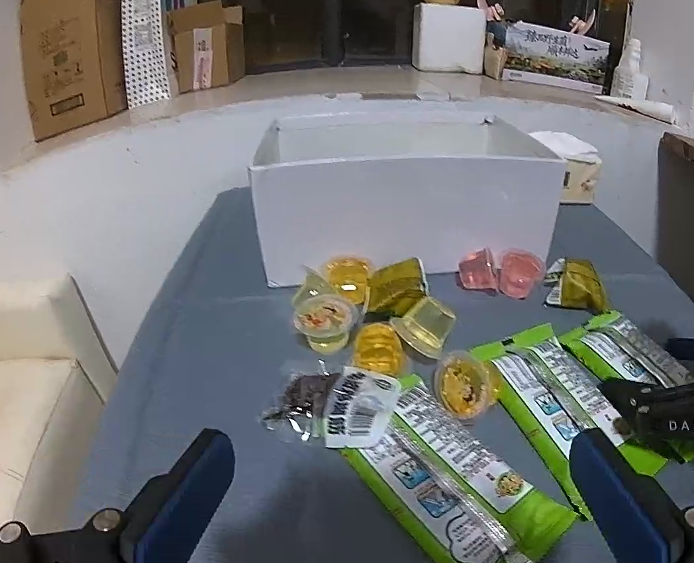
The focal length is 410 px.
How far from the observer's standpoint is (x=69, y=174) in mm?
596

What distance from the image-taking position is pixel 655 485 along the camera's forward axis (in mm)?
63

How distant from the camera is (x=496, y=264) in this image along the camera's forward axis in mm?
376

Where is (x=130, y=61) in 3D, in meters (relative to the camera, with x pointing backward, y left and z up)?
(-0.713, 0.494, 0.487)

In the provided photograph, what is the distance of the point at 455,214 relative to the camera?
345 mm

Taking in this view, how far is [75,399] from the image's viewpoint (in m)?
0.66

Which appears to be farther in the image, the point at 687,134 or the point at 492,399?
the point at 687,134

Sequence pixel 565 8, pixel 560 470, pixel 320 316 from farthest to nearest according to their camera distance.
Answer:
pixel 565 8, pixel 320 316, pixel 560 470

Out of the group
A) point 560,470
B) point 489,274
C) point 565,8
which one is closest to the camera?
point 560,470

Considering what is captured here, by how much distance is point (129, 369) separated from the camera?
301mm

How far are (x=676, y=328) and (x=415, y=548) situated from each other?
0.32m

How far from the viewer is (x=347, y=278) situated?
1.136 feet

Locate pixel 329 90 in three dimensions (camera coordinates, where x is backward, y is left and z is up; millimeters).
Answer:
(-621, 37, 315)

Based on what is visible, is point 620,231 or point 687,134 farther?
point 687,134

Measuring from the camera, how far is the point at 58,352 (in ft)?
2.25

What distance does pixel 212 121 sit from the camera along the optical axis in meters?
0.58

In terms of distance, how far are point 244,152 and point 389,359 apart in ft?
1.53

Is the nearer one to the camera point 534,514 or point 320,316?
point 534,514

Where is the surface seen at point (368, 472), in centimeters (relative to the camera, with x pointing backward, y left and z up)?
(-20.9, -1.0, -10.6)

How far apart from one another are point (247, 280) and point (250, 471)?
208 mm

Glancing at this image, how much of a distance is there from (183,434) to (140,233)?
54.0 cm

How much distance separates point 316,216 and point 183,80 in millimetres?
721

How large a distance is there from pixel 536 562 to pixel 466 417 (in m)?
0.10
